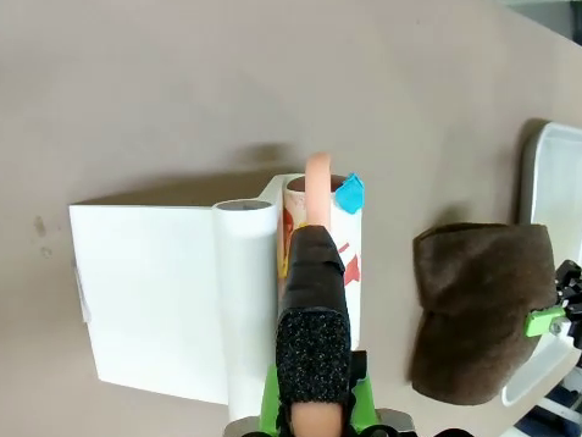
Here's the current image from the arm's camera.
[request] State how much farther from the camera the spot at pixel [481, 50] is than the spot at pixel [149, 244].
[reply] approx. 17.6 cm
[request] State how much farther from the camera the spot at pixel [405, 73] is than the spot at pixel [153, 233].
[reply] approx. 12.5 cm
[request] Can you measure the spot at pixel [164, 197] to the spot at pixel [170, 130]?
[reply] approx. 3.7 cm
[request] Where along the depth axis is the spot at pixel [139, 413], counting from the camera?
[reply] approx. 25.0 cm
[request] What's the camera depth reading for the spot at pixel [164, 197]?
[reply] approx. 23.8 cm
